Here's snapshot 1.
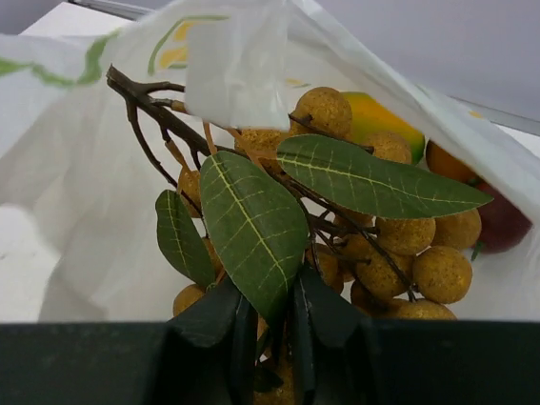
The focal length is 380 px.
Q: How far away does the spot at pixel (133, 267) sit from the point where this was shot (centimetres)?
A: 35.2 cm
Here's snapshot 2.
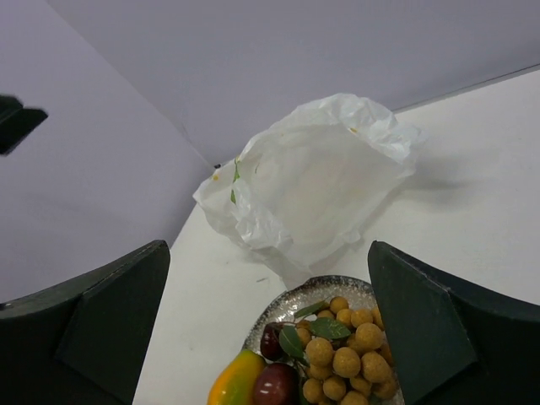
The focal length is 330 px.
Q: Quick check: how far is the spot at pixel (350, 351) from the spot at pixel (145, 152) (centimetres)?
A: 85.3 cm
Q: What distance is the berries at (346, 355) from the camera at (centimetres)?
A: 33.4 cm
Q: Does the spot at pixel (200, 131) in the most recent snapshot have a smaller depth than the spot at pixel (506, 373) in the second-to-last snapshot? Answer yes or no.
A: no
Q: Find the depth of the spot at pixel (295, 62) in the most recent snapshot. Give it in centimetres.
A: 75.1 cm
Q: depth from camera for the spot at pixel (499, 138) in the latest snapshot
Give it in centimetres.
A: 51.4 cm
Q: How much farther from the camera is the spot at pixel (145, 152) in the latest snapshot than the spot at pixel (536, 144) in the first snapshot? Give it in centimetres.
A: 60.4 cm
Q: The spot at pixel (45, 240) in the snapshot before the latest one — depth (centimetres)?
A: 37.3 cm
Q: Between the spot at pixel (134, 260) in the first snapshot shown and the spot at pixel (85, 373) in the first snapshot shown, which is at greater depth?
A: the spot at pixel (134, 260) in the first snapshot shown
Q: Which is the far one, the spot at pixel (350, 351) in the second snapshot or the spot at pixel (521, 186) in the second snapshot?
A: the spot at pixel (521, 186) in the second snapshot
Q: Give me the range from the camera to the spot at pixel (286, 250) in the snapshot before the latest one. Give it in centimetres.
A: 10.5 cm
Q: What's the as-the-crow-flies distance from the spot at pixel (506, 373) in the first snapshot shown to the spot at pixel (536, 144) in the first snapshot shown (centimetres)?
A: 45.5 cm
